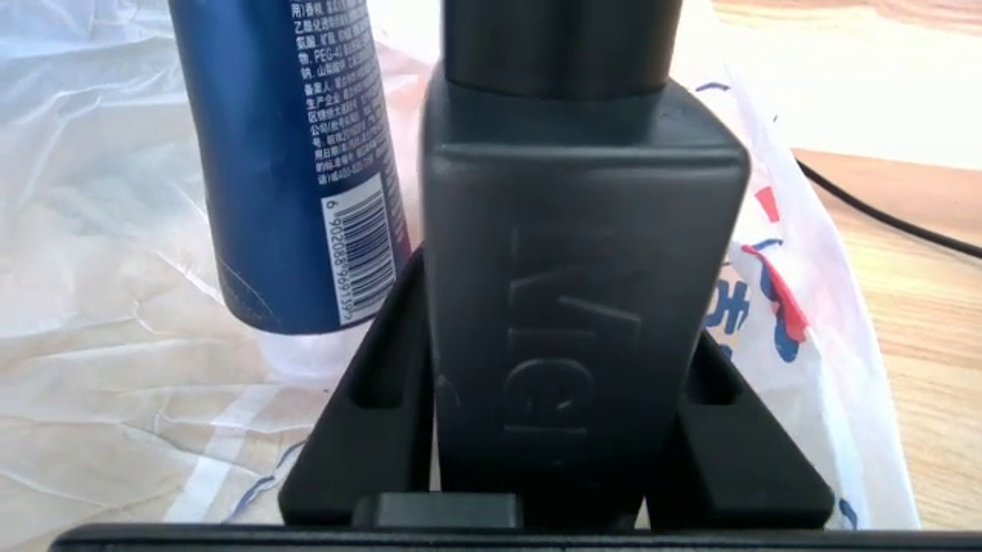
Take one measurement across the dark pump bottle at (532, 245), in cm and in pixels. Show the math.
Real size ≈ 3.4 cm
Opposite edges: (427, 245), (724, 245)
Size in the image = 724 − 427 = 297 px
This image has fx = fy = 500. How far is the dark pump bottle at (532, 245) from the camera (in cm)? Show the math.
Distance from the camera = focal length × real size / size in the image = 500 × 3.4 / 297 = 5.7 cm
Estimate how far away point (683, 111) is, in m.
0.06
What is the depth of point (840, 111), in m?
0.38
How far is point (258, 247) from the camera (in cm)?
12.3
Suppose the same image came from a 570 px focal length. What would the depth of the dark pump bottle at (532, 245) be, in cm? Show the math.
Distance from the camera = focal length × real size / size in the image = 570 × 3.4 / 297 = 6.5 cm
